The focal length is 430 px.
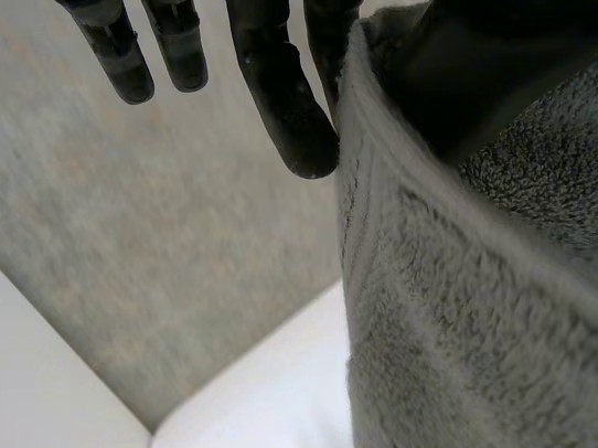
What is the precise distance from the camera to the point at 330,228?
30.03 inches

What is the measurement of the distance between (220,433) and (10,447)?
9.11 inches

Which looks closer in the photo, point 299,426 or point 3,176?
point 299,426

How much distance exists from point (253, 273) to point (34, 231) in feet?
1.11

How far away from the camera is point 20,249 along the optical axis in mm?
668

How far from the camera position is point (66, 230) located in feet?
2.23

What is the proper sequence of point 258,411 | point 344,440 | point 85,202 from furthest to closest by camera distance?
1. point 85,202
2. point 258,411
3. point 344,440

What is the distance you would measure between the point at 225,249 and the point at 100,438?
0.32m

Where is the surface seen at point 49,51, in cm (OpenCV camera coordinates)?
(-36.6, -25.4, 64.2)

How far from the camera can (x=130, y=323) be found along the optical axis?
714mm

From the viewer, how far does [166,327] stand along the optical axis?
72.6 centimetres

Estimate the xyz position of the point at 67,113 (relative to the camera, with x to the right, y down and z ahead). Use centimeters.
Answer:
(-34.6, -16.7, 65.8)

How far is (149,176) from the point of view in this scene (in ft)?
2.27

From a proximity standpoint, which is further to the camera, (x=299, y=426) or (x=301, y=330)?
(x=301, y=330)

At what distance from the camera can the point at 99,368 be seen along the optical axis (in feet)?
2.33

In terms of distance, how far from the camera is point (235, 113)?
2.330ft

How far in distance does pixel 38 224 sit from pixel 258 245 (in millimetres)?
336
